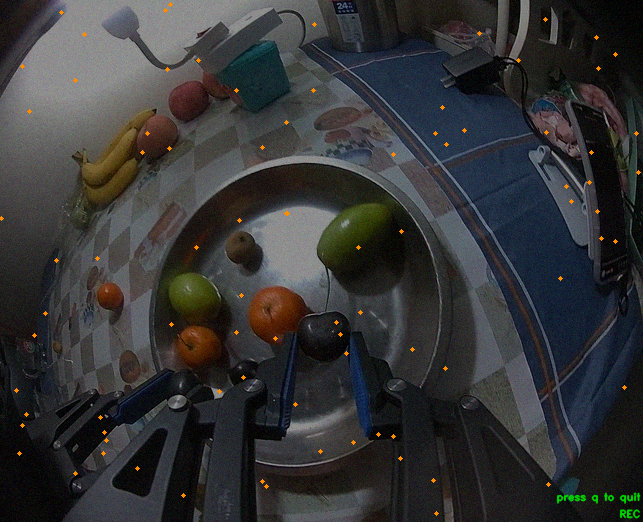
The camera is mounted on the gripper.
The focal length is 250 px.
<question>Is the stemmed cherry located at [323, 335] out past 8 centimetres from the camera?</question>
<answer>Yep</answer>
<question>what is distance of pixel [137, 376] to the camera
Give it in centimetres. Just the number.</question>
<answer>20.7</answer>
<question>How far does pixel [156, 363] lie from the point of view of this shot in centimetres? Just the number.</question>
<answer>16.6</answer>
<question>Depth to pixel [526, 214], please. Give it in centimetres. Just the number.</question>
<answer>15.4</answer>
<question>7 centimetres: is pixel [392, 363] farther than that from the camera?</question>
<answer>Yep</answer>
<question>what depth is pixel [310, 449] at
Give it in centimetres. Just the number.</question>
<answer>13.3</answer>
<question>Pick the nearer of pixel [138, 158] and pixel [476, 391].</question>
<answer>pixel [476, 391]</answer>
